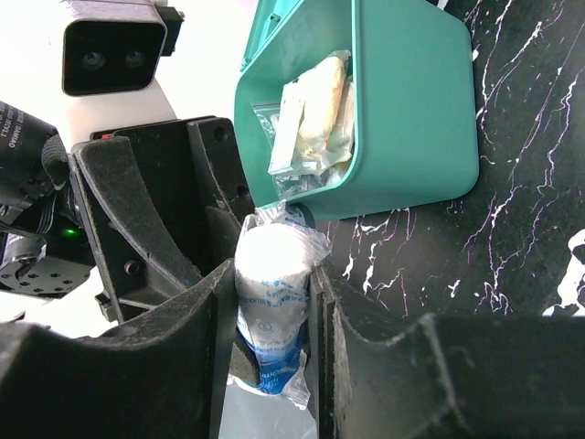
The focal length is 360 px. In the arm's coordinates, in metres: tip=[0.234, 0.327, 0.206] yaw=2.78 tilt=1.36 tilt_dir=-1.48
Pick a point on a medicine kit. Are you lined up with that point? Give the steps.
Medicine kit: at (411, 120)
Going straight down, the gripper lands at: (529, 273)
Error right in the image ~ -0.016 m
Error up in the image ~ 0.097 m
Image right, in the arm's axes = (cos(yaw), sin(yaw)) = (cos(2.78), sin(2.78)) = (-0.935, 0.354)
Image up, in the arm's axes = (-sin(yaw), cos(yaw)) = (-0.354, -0.935)
Move = error right * image right + error up * image up = -0.016 * (-0.935, 0.354) + 0.097 * (-0.354, -0.935) = (-0.019, -0.096) m
Goal = tip + move = (0.234, 0.327) + (-0.019, -0.096) = (0.215, 0.231) m
Distance to move = sqrt((-0.019)**2 + (-0.096)**2) = 0.098 m
Lined up (within 0.02 m)? 0.098 >= 0.02, so no
